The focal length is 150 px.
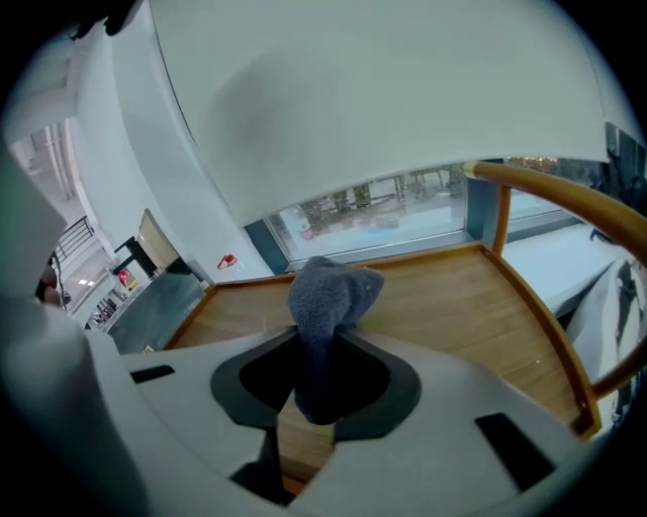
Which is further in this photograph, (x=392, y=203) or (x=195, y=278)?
(x=392, y=203)

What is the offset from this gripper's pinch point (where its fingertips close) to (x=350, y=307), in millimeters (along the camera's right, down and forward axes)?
(27, -12, 4)

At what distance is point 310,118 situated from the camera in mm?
304

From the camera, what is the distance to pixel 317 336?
0.094m

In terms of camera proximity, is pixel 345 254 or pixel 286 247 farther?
pixel 286 247

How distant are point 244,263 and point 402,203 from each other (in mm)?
761

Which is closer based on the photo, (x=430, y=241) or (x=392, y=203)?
(x=430, y=241)

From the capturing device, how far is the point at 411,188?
23.67 inches

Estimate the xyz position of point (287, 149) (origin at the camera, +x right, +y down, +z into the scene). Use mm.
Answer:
(-100, -282, 362)

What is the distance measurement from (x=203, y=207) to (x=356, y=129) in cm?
54.7

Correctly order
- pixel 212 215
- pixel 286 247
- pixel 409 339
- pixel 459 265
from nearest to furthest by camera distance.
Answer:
pixel 409 339
pixel 459 265
pixel 212 215
pixel 286 247

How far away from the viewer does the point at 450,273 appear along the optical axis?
0.610 ft

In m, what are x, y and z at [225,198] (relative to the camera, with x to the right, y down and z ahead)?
(-0.371, -0.208, 0.499)

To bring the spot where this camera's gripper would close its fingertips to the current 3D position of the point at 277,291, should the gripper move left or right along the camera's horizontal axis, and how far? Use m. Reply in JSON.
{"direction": "left", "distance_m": 0.090}

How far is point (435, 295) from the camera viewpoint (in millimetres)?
172

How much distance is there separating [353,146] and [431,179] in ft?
1.458

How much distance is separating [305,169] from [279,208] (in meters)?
0.156

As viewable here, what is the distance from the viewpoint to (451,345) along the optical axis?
0.117m

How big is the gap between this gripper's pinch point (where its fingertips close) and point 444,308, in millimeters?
163

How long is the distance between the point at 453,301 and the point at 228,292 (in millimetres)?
473

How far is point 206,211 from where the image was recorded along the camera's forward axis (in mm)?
462

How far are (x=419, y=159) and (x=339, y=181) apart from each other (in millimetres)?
211

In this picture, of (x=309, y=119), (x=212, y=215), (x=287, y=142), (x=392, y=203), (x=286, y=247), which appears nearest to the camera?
(x=309, y=119)

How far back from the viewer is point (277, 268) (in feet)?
2.429

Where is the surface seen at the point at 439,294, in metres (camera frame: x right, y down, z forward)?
(0.153, 0.055, 0.171)

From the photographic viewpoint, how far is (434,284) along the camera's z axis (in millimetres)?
186

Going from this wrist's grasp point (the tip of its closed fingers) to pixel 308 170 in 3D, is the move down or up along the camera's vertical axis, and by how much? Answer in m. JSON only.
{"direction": "up", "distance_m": 0.280}
